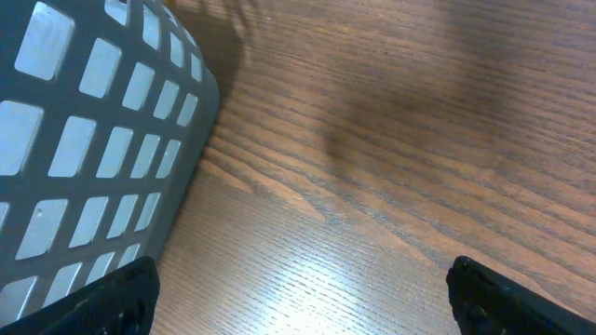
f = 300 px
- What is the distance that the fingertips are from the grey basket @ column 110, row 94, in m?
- approx. 0.104 m
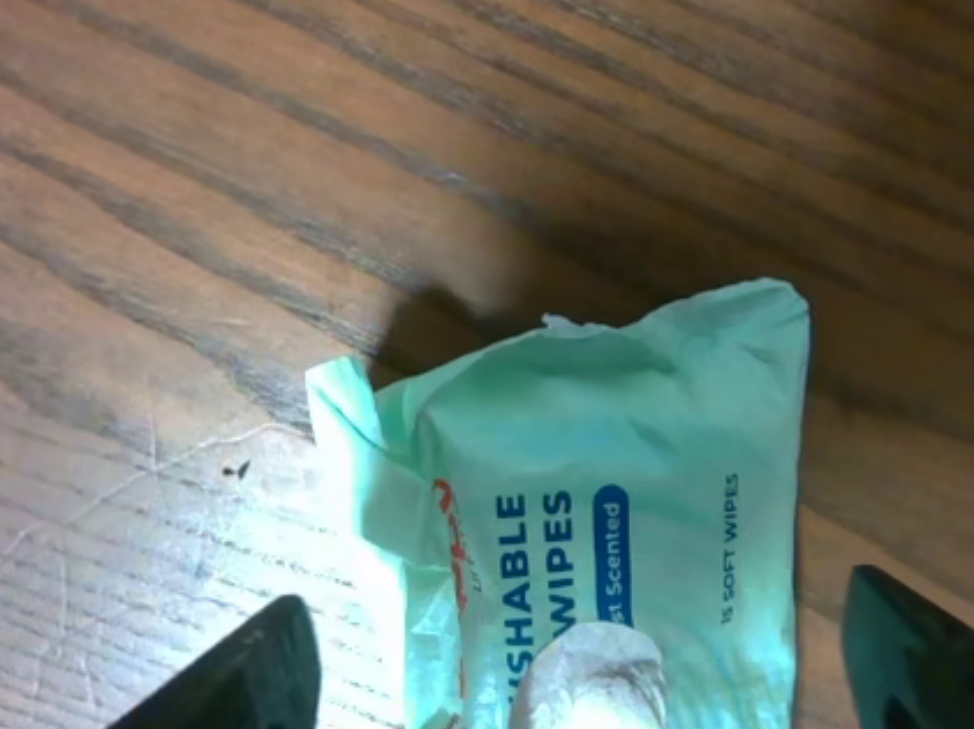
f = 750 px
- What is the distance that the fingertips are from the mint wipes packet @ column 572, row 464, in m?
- approx. 0.029 m
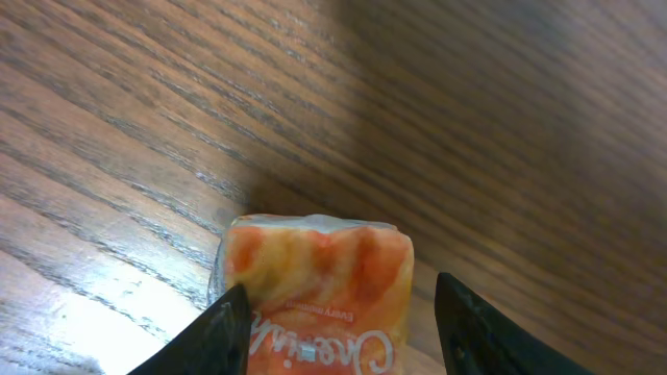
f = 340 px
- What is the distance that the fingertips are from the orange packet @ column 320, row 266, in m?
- approx. 0.015 m
